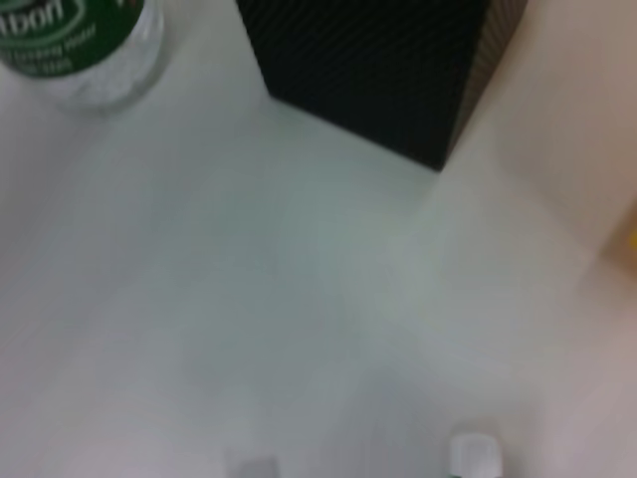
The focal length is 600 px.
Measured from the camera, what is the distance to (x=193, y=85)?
23.4 centimetres

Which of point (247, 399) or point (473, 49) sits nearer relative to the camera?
point (473, 49)

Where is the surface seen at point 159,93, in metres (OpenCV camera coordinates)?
(-0.064, -0.057, 0.234)

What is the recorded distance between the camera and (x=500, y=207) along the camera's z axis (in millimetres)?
212

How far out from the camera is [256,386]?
0.204m

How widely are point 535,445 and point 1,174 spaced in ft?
0.700

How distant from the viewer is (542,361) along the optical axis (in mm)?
198

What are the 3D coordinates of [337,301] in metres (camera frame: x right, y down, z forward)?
(0.004, 0.021, 0.209)

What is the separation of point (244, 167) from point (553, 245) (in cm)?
11.3

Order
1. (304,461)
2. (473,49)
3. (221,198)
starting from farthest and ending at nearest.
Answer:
(221,198)
(304,461)
(473,49)

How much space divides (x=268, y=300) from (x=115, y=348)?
0.182 ft

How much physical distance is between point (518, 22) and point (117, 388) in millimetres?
191

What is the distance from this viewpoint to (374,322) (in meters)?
0.206

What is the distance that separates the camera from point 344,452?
0.644 feet

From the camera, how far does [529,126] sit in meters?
0.218

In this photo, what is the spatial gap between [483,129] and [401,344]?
83mm

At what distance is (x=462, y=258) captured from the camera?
20.9cm

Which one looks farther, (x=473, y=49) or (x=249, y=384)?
(x=249, y=384)

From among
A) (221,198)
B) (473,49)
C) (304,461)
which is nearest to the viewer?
(473,49)

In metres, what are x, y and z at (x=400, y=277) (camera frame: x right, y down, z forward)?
(0.026, 0.013, 0.209)

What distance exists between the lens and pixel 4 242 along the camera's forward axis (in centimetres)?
22.4
